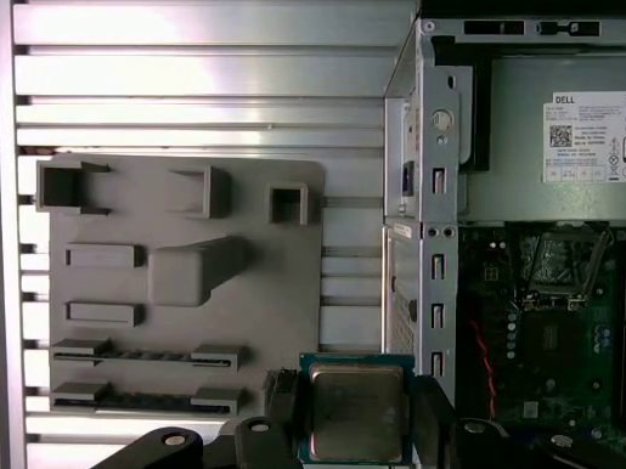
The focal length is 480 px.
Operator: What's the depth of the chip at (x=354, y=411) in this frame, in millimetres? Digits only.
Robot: 153
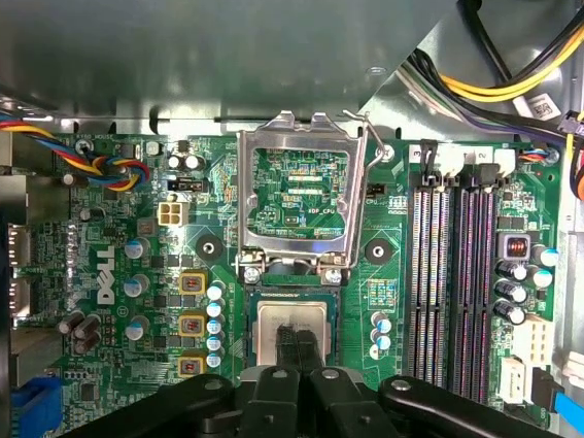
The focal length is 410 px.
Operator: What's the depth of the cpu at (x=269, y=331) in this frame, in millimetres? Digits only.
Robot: 175
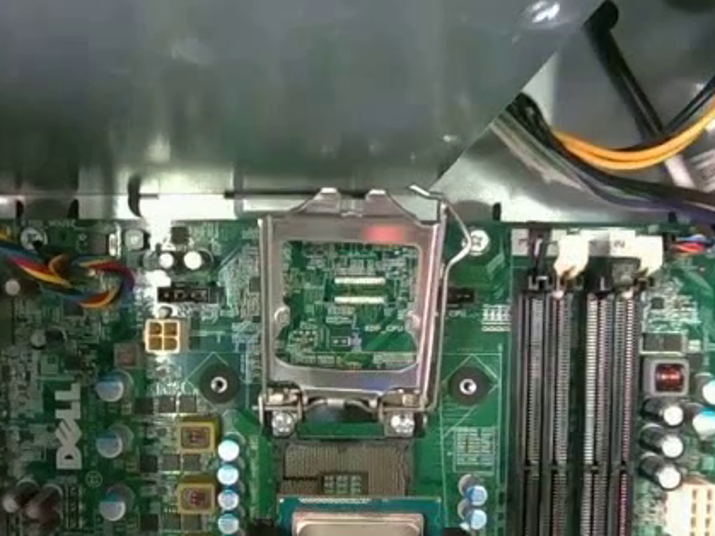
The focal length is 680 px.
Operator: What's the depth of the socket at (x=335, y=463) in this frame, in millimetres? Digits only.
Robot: 198
